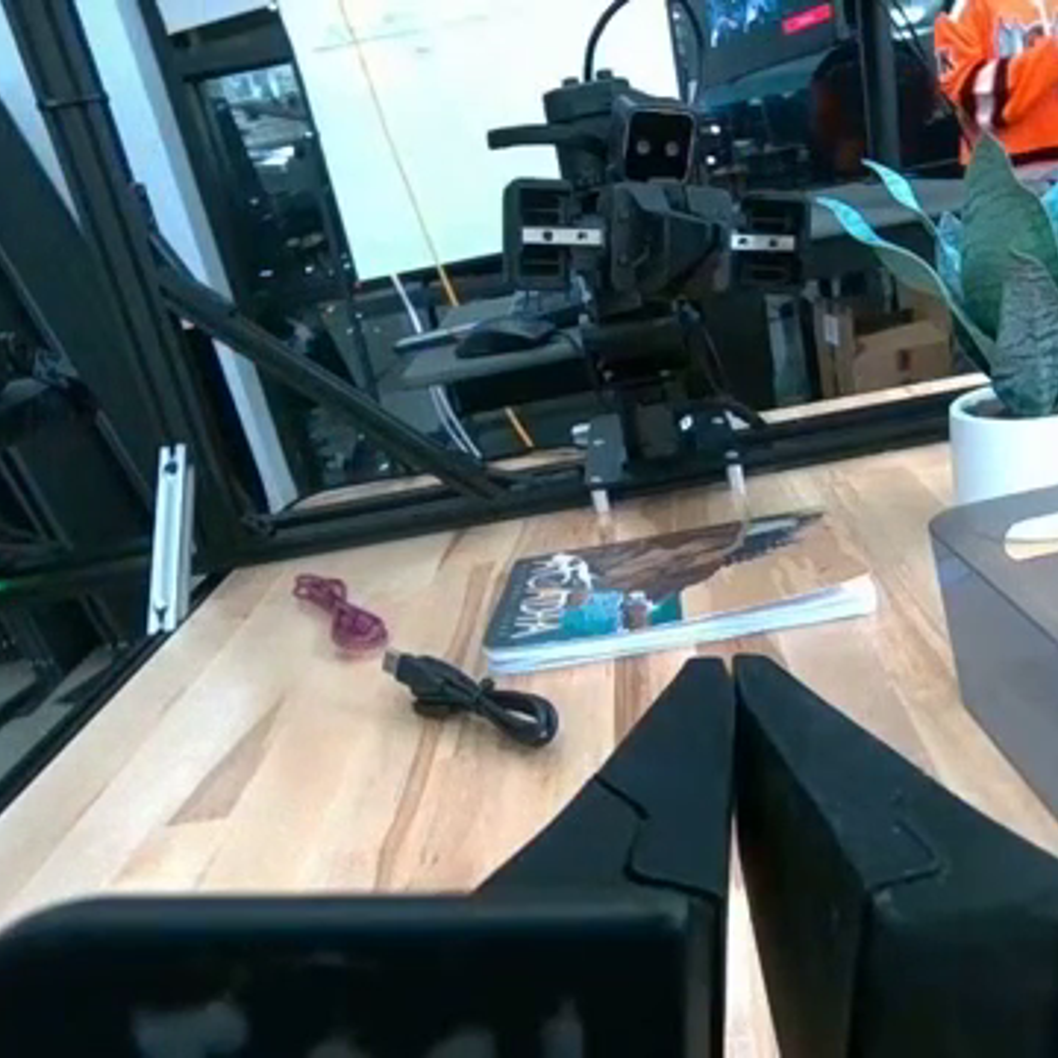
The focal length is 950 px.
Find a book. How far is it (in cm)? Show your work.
Location: (742, 577)
Edges: (492, 621), (860, 558)
Size in pixels = sqrt((860 - 492)**2 + (621 - 558)**2) = 373 px
Real size ~ 22.0 cm
Depth = focal length * real size / size in pixels = 950 * 22.0 / 373 = 56.0 cm
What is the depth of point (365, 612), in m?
0.610
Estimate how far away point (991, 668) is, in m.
0.374
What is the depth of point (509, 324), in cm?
110.9
